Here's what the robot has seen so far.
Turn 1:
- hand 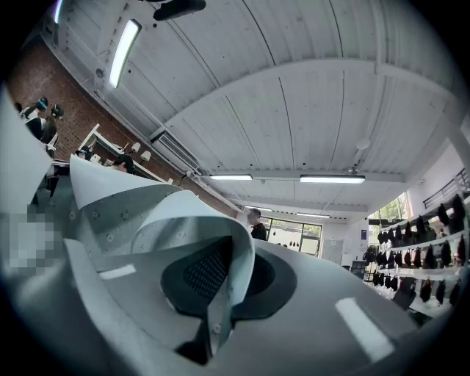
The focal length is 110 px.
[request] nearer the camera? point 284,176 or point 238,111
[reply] Should be point 238,111.
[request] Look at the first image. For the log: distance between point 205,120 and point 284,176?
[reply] Approximately 1.96 m.
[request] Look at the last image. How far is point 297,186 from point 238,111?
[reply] 2.51 m
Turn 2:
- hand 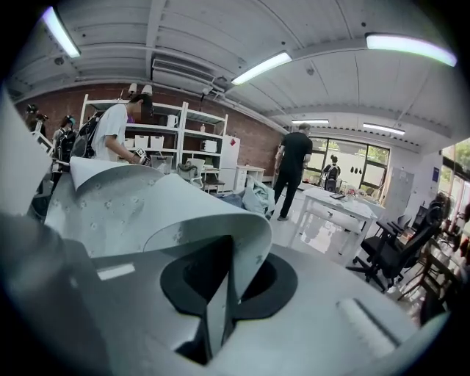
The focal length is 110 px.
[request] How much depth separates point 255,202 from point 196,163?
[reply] Approximately 1.33 m.
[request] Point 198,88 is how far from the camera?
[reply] About 2.14 m.
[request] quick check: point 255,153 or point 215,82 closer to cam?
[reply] It's point 215,82.
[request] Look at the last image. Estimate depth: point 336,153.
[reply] Estimated at 3.67 m.
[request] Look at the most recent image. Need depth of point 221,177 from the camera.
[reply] Around 2.93 m.
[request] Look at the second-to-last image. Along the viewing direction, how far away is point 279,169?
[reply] About 2.44 m from the camera.
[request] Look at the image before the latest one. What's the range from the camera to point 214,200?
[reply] Estimated at 5.04 m.
